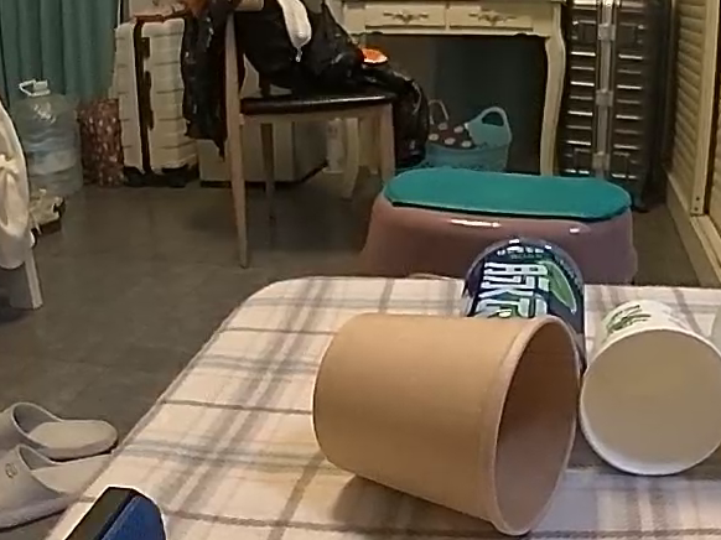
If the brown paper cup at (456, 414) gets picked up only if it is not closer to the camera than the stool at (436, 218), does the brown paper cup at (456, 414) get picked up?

No.

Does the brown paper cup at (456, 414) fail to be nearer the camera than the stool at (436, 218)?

No.

